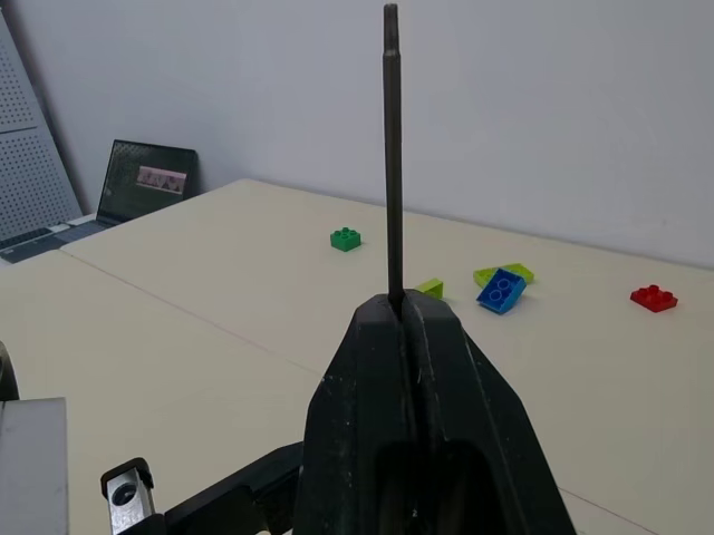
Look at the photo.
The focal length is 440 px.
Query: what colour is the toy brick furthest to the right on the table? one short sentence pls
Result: It is red.
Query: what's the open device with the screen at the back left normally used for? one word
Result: Computing
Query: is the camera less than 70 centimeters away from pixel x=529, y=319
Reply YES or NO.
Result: YES
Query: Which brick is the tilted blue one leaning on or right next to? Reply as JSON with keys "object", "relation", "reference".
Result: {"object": "blue brick", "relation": "next to", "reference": "lime green brick"}
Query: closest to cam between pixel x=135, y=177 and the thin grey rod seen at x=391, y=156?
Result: thin grey rod seen at x=391, y=156
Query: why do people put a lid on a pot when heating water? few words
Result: So it boils faster
